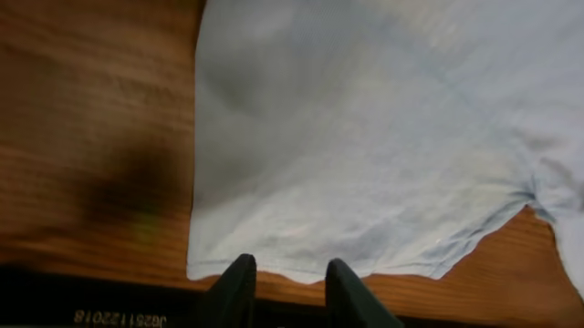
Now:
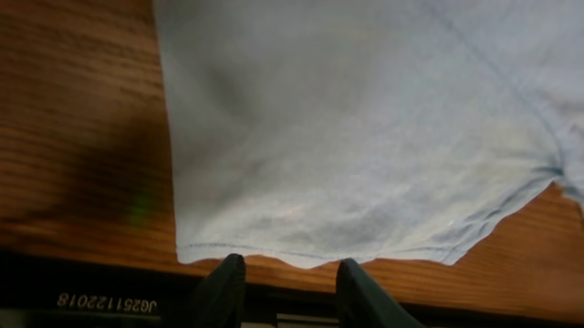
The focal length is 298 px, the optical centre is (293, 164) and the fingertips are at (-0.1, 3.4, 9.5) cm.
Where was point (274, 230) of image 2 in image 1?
[280, 248]
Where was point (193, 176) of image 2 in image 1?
[211, 199]
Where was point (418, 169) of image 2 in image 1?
[411, 193]
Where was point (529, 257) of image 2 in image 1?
[507, 270]
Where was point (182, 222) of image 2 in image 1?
[195, 241]
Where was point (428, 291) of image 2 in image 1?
[417, 303]
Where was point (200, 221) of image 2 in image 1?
[212, 240]
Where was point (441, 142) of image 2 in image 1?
[430, 170]
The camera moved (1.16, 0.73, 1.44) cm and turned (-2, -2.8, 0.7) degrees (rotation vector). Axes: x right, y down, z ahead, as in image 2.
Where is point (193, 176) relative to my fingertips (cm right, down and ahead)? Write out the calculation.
In image 1: (211, 199)
Lens distortion: small
Corrected for the turn = (211, 199) rotated by (2, 2.8, -0.7) degrees = (227, 189)
Disparity in x = 227 − 193 = 34 px
Pixels from centre = 227 − 293 = -66 px
Depth = (focal length × move right − pixels from centre × move ahead) / disparity = (298 × 1.16 − (-66) × 1.44) / 34 = (345.68 − (-95.04)) / 34 = 440.72 / 34 = 13.0 cm
Right of the camera = (x − centre x) × depth / focal length = (193 − 293) × 13.0 / 298 = -4.4 cm
Down from the camera = (y − centre y) × depth / focal length = (176 − 164) × 13.0 / 298 = 0.5 cm
Offset = (right, down, depth) − fingertips = (-4.4, 0.5, 13.0) − (-0.1, 3.4, 9.5) = (-4.3, -2.9, 3.5) cm
If I closed now, would that point be between the fingertips? no
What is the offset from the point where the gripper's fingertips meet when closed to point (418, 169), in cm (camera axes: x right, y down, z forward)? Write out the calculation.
In image 1: (411, 193)
Lens distortion: small, but the point shifts too little to triangulate reliably
Estimated depth ≈ 15.0 cm
Right of the camera = (x − centre x) × depth / focal length = (418 − 293) × 15.0 / 298 = 6.3 cm
Down from the camera = (y − centre y) × depth / focal length = (169 − 164) × 15.0 / 298 = 0.3 cm
Offset = (right, down, depth) − fingertips = (6.3, 0.3, 15.0) − (-0.1, 3.4, 9.5) = (6.4, -3.1, 5.5) cm
If I closed now, would that point be between the fingertips? no
